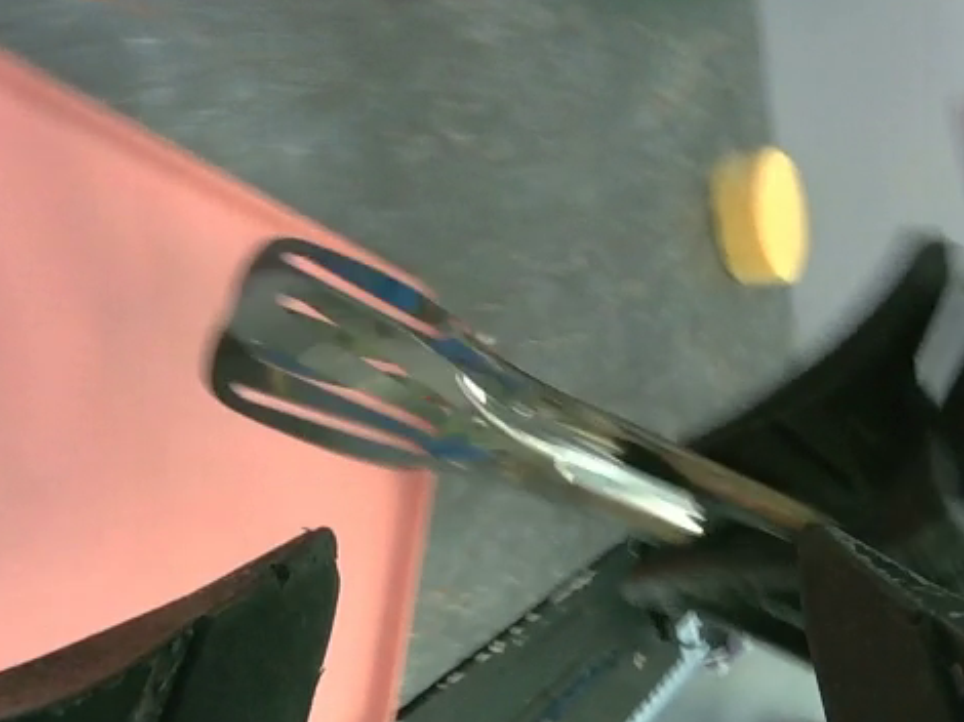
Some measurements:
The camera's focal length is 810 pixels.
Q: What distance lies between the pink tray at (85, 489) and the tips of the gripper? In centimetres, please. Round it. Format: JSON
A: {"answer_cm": 19}
